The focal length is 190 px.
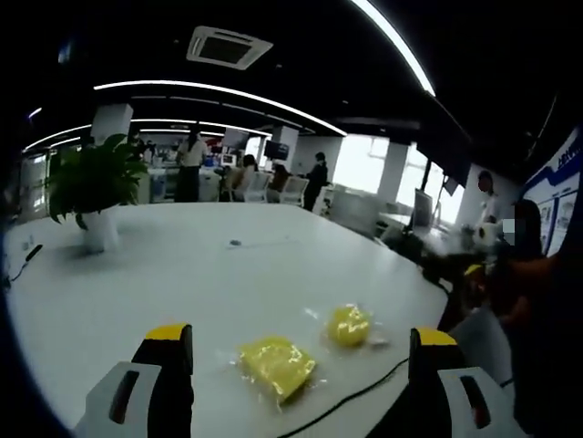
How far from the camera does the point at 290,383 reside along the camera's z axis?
18.3cm

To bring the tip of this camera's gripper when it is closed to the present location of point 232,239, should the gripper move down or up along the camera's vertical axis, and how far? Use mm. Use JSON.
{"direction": "up", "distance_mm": 47}

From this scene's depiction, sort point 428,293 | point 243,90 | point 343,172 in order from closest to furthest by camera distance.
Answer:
point 428,293, point 243,90, point 343,172

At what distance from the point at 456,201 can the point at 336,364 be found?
177.64 inches

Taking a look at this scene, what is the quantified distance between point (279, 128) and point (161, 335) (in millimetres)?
6937

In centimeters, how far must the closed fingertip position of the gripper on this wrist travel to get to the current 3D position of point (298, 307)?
27.2

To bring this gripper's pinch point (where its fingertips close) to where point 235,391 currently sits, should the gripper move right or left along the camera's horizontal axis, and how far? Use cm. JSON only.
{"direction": "left", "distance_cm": 8.3}

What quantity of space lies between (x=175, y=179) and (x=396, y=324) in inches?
126.86

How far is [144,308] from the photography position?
0.810ft

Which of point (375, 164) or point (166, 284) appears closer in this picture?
point (166, 284)

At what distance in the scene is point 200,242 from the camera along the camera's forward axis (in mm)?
549

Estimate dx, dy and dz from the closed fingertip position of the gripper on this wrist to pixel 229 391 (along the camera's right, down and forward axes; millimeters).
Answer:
(-91, 147, 53)

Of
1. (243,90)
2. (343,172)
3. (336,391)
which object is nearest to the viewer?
(336,391)

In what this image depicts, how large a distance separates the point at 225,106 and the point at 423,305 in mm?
5873

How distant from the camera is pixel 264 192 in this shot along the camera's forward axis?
294.8 cm

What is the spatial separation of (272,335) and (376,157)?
17.757ft

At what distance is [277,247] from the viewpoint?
2.102 feet

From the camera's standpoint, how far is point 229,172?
312.7cm

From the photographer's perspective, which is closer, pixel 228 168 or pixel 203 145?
pixel 203 145

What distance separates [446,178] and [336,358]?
1.937 meters

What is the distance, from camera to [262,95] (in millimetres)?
3177

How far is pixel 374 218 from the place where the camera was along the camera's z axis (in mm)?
1650

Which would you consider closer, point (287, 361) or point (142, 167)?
point (287, 361)

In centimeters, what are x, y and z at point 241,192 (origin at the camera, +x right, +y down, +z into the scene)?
(-86.3, -65.8, 264.4)

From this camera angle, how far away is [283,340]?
24.5 centimetres

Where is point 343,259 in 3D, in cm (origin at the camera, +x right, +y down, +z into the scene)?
(14.8, 7.4, 66.5)

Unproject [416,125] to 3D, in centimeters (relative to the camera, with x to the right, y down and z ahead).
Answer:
(238.2, -233.8, 295.3)
